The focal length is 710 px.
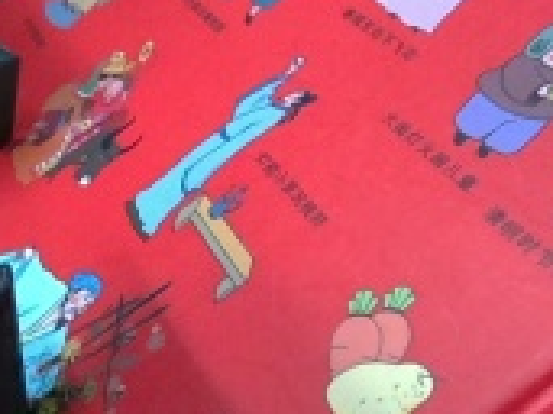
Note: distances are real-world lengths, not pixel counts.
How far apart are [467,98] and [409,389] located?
0.041 m

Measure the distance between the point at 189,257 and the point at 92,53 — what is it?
2.76 inches

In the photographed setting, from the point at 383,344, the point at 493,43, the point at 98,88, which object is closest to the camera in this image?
the point at 383,344

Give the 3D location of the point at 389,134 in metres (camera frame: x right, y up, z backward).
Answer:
(0.015, 0.010, -0.094)

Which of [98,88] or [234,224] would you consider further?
[98,88]

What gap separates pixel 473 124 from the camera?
89 mm

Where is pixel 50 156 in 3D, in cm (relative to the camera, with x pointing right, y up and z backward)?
(-4.2, 0.9, -13.1)

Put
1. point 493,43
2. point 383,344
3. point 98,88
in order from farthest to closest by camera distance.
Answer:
point 98,88
point 493,43
point 383,344

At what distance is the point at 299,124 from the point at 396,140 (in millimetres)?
16

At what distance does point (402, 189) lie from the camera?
8.8cm

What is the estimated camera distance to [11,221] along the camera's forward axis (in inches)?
4.99

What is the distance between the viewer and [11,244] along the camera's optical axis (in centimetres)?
12.3

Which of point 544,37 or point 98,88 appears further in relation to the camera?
point 98,88

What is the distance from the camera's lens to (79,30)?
15.9 centimetres

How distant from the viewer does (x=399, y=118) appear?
9.5 cm

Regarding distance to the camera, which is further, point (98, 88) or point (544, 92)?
point (98, 88)

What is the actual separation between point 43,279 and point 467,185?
68 mm

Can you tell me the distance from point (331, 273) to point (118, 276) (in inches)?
1.29

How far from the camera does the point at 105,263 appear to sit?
0.104m

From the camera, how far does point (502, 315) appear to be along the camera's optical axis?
0.072 meters

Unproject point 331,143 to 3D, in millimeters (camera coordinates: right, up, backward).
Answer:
(8, 9, -98)

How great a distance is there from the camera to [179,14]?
0.465ft
